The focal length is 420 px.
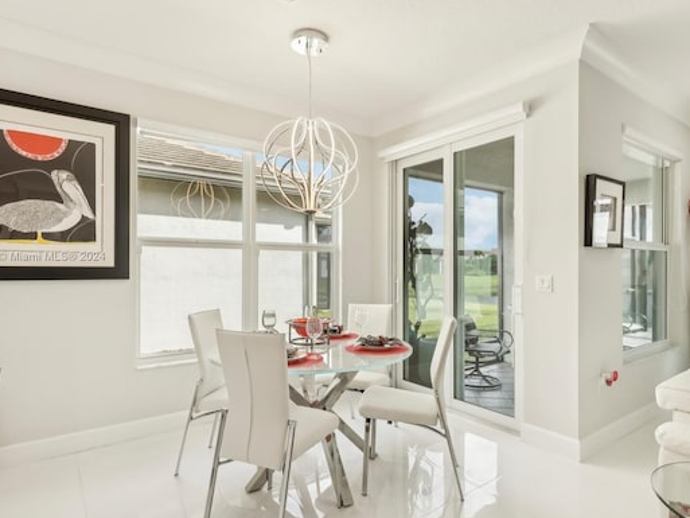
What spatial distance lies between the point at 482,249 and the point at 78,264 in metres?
2.97

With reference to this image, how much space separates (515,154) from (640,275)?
1657mm

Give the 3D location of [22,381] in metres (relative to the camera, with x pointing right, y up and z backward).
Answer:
(-2.01, -0.76, -2.75)

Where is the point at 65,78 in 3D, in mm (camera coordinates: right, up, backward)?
(-1856, 1201, -2908)

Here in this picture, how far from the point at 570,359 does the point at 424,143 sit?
2166mm

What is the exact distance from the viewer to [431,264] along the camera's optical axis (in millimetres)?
3976

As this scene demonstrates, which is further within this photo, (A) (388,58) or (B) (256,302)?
(B) (256,302)

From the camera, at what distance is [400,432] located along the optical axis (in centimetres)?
314

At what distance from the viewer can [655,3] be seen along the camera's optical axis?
7.55 ft

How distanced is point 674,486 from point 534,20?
2465mm

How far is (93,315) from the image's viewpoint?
2998mm

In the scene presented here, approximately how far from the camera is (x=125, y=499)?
231 centimetres

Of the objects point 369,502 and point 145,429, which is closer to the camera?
point 369,502

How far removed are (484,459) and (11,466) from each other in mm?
2941

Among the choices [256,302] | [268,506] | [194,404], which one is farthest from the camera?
[256,302]

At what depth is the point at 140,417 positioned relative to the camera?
315 cm

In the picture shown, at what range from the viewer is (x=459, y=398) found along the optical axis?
3.60 meters

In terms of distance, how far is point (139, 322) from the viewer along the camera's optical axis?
10.7 feet

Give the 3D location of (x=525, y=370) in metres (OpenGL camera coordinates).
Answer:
(1.30, -0.80, -3.01)

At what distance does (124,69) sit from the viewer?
307 cm

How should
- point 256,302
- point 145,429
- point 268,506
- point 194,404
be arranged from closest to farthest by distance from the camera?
point 268,506 < point 194,404 < point 145,429 < point 256,302

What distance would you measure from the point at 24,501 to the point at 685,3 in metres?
4.49

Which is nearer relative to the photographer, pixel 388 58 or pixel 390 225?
pixel 388 58
